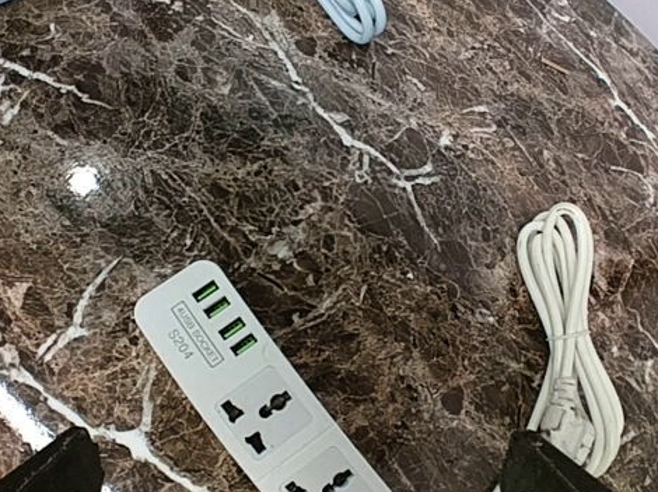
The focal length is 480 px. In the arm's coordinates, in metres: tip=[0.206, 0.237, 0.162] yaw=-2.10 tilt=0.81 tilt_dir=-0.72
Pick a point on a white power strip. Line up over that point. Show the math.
White power strip: at (207, 337)
Spot straight below the gripper: (252, 421)
Gap right in the image ≈ -0.020 m
Gap up in the image ≈ 0.039 m
Image right, in the arm's axes = (cos(yaw), sin(yaw)) = (cos(-2.10), sin(-2.10)) = (-0.505, -0.863)
Image up, in the arm's axes = (-sin(yaw), cos(yaw)) = (0.863, -0.505)
Move = gap right × image right + gap up × image up = -0.020 × (-0.505, -0.863) + 0.039 × (0.863, -0.505) = (0.044, -0.002) m
Target = tip + move = (0.206, 0.237) + (0.044, -0.002) = (0.250, 0.235) m
Length of the move = √(0.044² + (-0.002)²) = 0.044 m
Already lined up (within 0.02 m)? 0.044 ≥ 0.02, so no
